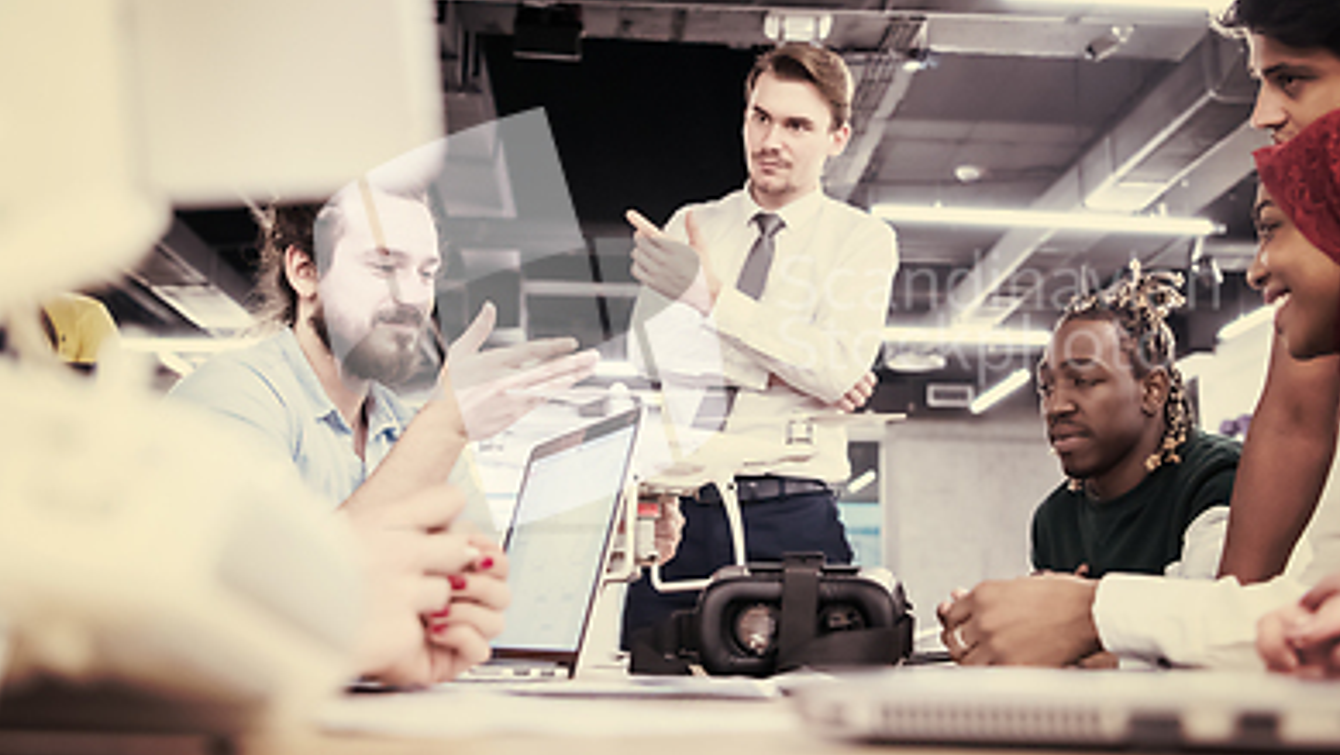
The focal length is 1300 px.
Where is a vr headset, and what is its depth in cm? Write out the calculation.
Location: (787, 622)
Endpoints: (632, 646), (907, 608)
Size in pixels = √((907 - 632)² + (646 - 608)²) = 278 px
Physical size ≈ 22.9 cm
Distance = focal length · physical size / size in pixels = 1300 · 22.9 / 278 = 107.1 cm
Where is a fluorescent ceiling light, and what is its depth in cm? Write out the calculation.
Location: (1048, 218)
Endpoints: (869, 212), (1221, 229)
Size in pixels = √((1221 - 869)² + (229 - 212)²) = 352 px
Physical size ≈ 119.6 cm
Distance = focal length · physical size / size in pixels = 1300 · 119.6 / 352 = 441.7 cm
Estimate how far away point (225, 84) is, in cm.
49.9
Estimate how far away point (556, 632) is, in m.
1.16
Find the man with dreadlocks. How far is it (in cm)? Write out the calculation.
Location: (1107, 484)
Endpoints: (1038, 663), (1176, 277)
Size in pixels = √((1176 - 1038)² + (663 - 277)²) = 410 px
Physical size ≈ 55.6 cm
Distance = focal length · physical size / size in pixels = 1300 · 55.6 / 410 = 176.3 cm
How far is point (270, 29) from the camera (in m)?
0.50
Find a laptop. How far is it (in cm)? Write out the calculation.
Location: (559, 549)
Endpoints: (521, 677), (601, 422)
Size in pixels = √((601 - 521)² + (677 - 422)²) = 267 px
Physical size ≈ 23.9 cm
Distance = focal length · physical size / size in pixels = 1300 · 23.9 / 267 = 116.4 cm
